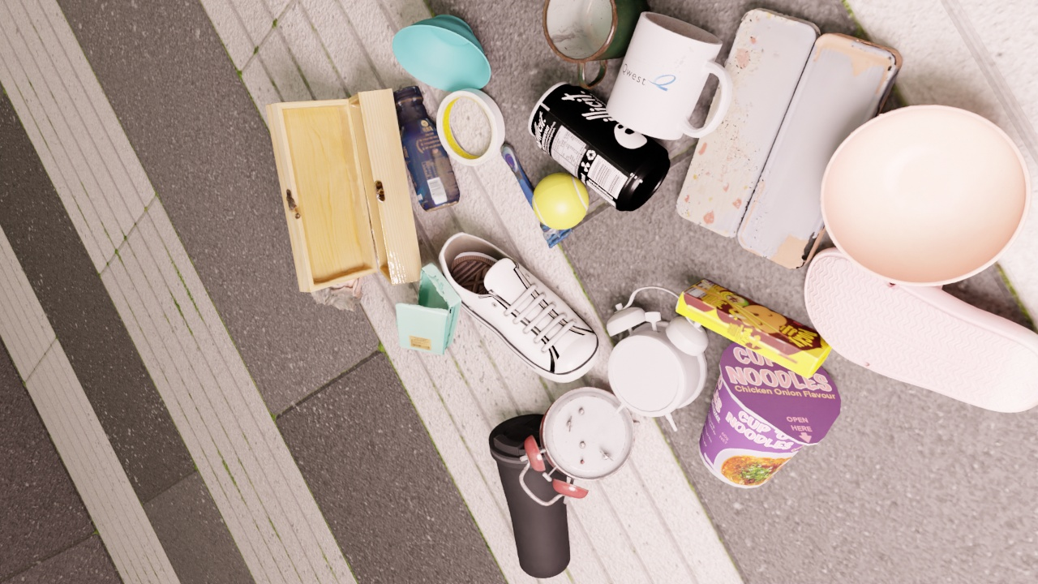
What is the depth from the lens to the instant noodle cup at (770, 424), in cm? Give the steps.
Edge pixels: (769, 359), (733, 486)
Real size across the view ≈ 13.5 cm
Size in pixels = √((769 − 733)² + (486 − 359)²) = 132 px
Focal length ≈ 740 px
Depth = focal length × real size ÷ size in pixels = 740 × 13.5 ÷ 132 = 75.7 cm
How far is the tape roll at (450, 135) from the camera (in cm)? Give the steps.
Edge pixels: (470, 88), (470, 166)
Real size across the view ≈ 9.7 cm
Size in pixels = 166 − 88 = 78 px
Depth = focal length × real size ÷ size in pixels = 740 × 9.7 ÷ 78 = 92.0 cm
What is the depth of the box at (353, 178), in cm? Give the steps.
Edge pixels: (359, 92), (394, 284)
Real size across the view ≈ 26.3 cm
Size in pixels = √((394 − 359)² + (284 − 92)²) = 195 px
Depth = focal length × real size ÷ size in pixels = 740 × 26.3 ÷ 195 = 99.8 cm
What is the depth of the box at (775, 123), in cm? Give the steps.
Edge pixels: (844, 34), (750, 252)
Real size across the view ≈ 22.8 cm
Size in pixels = √((844 − 750)² + (252 − 34)²) = 237 px
Depth = focal length × real size ÷ size in pixels = 740 × 22.8 ÷ 237 = 71.2 cm
